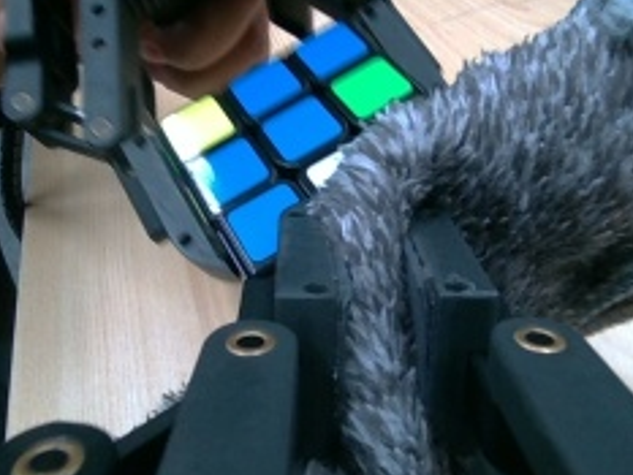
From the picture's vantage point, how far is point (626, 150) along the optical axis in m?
0.087

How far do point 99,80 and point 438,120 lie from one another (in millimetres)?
94

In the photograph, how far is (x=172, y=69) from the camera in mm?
209

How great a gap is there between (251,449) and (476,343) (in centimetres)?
3.3

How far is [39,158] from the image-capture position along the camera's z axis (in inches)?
14.36

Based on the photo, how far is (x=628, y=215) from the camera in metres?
0.093

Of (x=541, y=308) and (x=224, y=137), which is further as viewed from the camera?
(x=224, y=137)

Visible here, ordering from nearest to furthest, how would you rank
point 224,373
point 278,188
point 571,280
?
point 224,373 < point 571,280 < point 278,188

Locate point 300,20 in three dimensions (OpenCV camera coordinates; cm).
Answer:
(-0.5, -7.0, 18.7)

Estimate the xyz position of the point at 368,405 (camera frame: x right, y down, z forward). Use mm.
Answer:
(7, 22, 78)

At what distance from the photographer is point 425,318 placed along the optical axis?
3.05 inches

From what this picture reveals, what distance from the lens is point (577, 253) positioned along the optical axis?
9.8 cm

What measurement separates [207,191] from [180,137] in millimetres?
18

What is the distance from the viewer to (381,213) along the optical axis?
0.280 ft

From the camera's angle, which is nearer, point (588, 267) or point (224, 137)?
point (588, 267)

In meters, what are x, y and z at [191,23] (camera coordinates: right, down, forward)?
(-0.042, -0.072, 0.194)

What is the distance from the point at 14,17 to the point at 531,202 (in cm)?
13.0

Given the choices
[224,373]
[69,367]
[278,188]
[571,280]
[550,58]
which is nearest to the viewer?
[224,373]

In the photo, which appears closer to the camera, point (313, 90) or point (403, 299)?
point (403, 299)

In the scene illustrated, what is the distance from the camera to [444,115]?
0.285 ft

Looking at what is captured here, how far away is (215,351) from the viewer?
0.068m

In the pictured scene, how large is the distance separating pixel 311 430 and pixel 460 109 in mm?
50

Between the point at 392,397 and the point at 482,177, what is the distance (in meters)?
0.035
